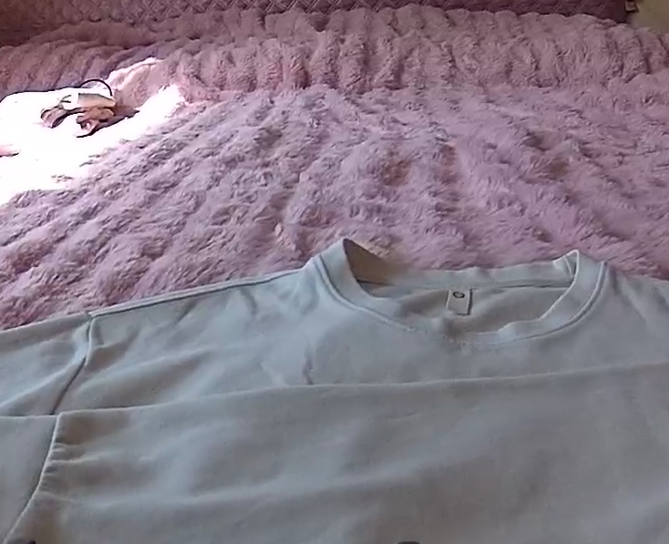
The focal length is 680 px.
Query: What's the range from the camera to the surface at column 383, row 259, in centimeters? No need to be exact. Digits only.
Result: 50
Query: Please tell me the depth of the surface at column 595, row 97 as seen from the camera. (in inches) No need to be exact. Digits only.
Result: 48
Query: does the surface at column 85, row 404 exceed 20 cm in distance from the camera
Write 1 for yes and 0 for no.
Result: 1
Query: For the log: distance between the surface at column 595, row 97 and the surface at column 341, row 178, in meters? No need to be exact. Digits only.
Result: 0.71
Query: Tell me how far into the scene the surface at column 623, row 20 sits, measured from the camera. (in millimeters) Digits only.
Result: 1789
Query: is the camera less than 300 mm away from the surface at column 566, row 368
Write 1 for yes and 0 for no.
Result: 0
